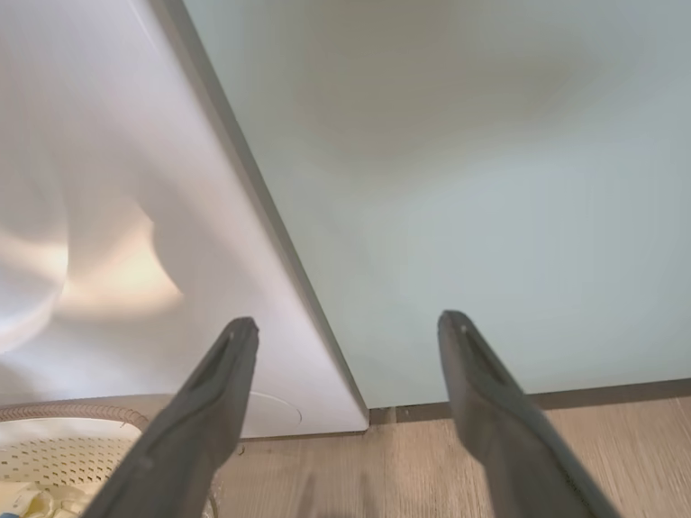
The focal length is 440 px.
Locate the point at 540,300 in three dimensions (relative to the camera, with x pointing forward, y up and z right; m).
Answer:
(0.279, -0.027, 0.124)

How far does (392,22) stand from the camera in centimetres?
16.4

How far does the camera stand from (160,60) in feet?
0.577

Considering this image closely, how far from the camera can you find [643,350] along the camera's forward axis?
32.0 centimetres

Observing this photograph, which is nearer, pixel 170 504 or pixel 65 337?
pixel 170 504

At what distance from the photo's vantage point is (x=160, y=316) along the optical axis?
29.9 centimetres

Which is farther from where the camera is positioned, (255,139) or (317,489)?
(317,489)

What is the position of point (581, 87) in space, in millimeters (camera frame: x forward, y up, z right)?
(180, 70, 97)

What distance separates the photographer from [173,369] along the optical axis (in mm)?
354

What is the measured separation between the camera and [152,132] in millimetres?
199

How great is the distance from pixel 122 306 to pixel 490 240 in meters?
0.237

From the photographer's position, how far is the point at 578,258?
0.822 ft

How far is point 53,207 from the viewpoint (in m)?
0.254

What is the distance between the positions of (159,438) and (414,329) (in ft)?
0.810

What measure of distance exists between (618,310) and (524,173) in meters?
0.141

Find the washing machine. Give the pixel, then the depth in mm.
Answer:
(71,173), 215 mm

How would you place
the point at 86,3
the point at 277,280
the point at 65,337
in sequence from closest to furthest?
1. the point at 86,3
2. the point at 277,280
3. the point at 65,337

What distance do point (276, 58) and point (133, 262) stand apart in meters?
0.153
